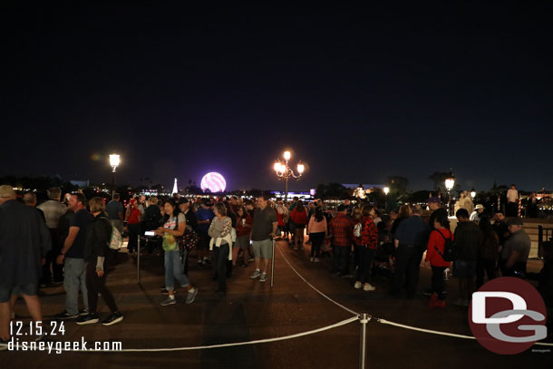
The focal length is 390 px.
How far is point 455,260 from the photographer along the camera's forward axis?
292 inches

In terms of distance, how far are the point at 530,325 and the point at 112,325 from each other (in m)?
6.37

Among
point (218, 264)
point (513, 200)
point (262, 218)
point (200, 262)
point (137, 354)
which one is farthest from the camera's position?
point (513, 200)

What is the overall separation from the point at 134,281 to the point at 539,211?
24.6m

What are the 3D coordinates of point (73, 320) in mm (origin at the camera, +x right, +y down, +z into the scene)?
(-3173, 2129, 6102)

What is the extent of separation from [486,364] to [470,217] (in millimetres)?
12940

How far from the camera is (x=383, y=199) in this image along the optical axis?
178ft

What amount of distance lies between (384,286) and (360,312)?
7.88 feet

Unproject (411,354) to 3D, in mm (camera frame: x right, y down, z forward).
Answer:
(1761, 2218, 5098)

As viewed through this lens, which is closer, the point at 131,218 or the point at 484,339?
the point at 484,339

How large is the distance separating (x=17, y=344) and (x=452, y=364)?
217 inches

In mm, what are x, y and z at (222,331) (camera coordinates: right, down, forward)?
(-795, 2166, 5746)

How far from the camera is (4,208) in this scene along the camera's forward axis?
496 cm

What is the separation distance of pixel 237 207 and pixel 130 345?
23.7 feet

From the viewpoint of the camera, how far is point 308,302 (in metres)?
7.50

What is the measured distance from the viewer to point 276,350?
16.9 feet

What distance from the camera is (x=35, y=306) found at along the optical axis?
5180mm

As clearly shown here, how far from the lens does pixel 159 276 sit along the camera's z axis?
981 cm

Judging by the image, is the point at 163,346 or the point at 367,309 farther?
the point at 367,309

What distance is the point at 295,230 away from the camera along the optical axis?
1545 cm

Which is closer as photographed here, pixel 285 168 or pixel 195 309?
pixel 195 309

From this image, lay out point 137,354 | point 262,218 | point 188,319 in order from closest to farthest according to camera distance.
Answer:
point 137,354
point 188,319
point 262,218

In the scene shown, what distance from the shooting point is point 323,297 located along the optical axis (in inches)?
310
